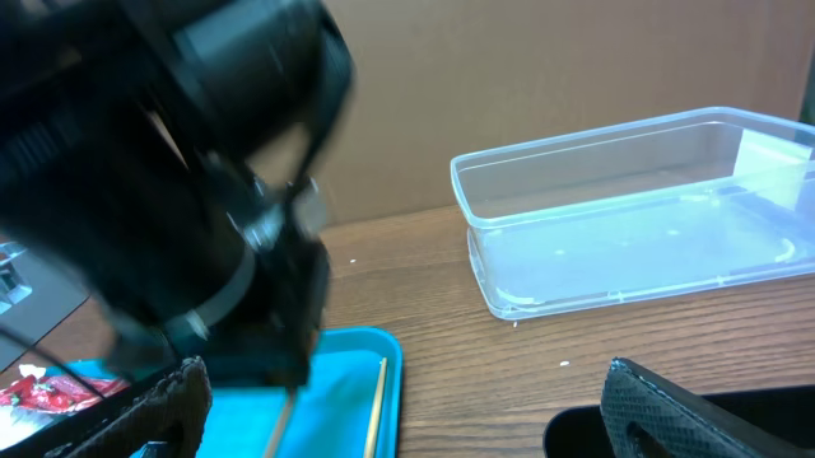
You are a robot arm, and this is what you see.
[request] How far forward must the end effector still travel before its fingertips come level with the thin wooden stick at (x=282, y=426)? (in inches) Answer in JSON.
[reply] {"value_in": 6.0}
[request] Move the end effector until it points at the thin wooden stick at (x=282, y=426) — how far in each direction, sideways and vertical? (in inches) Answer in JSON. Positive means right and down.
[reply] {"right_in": -3.7, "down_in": 7.9}
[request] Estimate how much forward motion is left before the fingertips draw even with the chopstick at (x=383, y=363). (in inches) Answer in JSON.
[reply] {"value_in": 7.7}
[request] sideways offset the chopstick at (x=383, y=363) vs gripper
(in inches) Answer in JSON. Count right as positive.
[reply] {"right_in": -0.7}
